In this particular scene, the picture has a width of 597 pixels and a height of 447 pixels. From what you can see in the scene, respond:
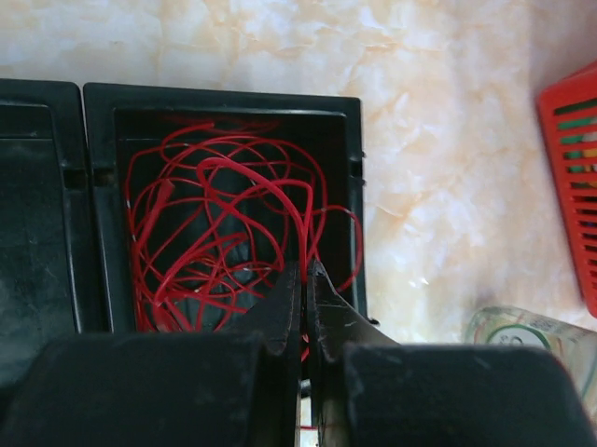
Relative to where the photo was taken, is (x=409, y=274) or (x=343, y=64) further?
(x=409, y=274)

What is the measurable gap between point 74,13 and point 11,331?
0.173 meters

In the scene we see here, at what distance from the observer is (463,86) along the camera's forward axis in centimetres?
30.6

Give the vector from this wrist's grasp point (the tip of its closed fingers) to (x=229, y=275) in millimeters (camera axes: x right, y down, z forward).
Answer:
(-48, 13, 82)

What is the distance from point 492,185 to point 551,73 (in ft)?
0.436

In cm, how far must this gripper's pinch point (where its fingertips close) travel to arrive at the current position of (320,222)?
5.3

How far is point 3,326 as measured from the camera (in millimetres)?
189

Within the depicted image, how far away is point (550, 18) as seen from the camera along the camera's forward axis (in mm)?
343

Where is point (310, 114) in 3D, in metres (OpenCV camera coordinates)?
(0.003, -0.051, 0.169)

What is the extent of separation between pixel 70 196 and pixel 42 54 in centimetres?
11.0

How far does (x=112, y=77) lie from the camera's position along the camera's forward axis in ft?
0.664

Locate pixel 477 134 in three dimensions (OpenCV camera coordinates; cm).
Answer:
(15.2, -7.8, 31.7)

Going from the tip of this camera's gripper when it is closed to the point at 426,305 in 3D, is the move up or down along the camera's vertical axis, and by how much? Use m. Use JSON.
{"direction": "down", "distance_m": 0.051}

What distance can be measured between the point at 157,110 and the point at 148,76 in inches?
3.37

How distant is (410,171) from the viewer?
291 millimetres

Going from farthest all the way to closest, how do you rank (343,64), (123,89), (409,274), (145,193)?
(409,274) → (343,64) → (145,193) → (123,89)

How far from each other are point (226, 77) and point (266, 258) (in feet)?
0.389

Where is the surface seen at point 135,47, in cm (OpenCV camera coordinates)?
(-9.6, -10.1, 20.6)

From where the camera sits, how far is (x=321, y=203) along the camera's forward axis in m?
0.200

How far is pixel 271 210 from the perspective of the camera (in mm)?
242

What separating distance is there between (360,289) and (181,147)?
130 millimetres

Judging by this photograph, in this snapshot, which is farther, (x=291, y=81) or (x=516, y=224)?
(x=516, y=224)

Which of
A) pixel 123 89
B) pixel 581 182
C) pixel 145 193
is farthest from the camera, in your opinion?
pixel 581 182

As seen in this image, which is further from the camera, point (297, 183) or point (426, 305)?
point (426, 305)

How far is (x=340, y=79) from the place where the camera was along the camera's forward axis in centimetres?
26.0

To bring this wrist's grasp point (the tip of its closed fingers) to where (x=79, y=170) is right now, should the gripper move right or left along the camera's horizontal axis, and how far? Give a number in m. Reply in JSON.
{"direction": "left", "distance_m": 0.083}

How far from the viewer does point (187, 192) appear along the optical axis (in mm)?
219
